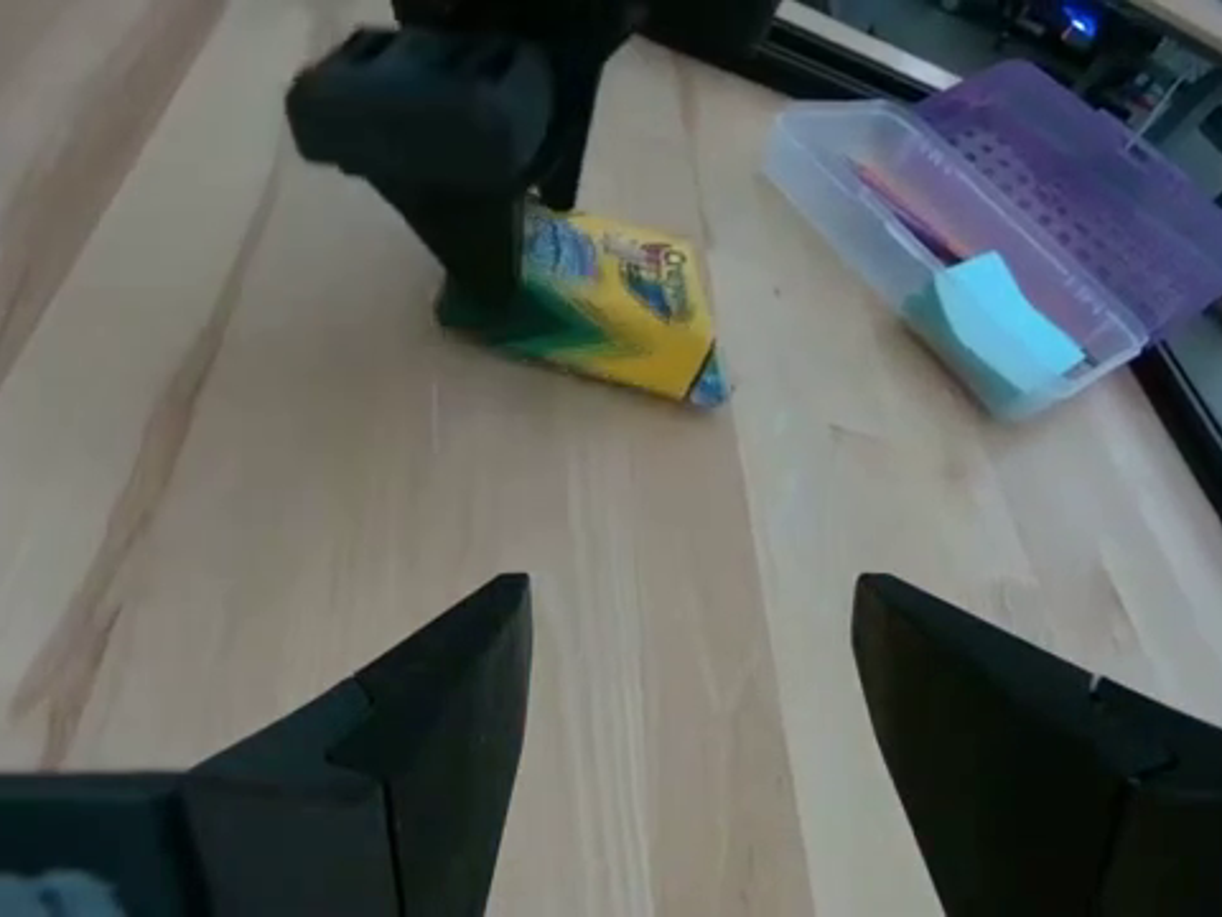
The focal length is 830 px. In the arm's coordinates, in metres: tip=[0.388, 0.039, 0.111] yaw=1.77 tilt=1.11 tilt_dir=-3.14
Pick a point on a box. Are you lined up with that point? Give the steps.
Box: at (612, 291)
Spot straight below the gripper: (467, 857)
Error right in the image ≈ 0.020 m
Error up in the image ≈ 0.175 m
Image right, in the arm's axes = (cos(yaw), sin(yaw)) = (cos(1.77), sin(1.77)) = (-0.198, 0.980)
Image up, in the arm's axes = (-sin(yaw), cos(yaw)) = (-0.980, -0.198)
Move = error right × image right + error up × image up = 0.020 × (-0.198, 0.980) + 0.175 × (-0.980, -0.198) = (-0.175, -0.015) m
Target = tip + move = (0.388, 0.039) + (-0.175, -0.015) = (0.213, 0.024) m
Length of the move = √((-0.175)² + (-0.015)²) = 0.176 m
Lined up (within 0.02 m)? 0.176 ≥ 0.02, so no
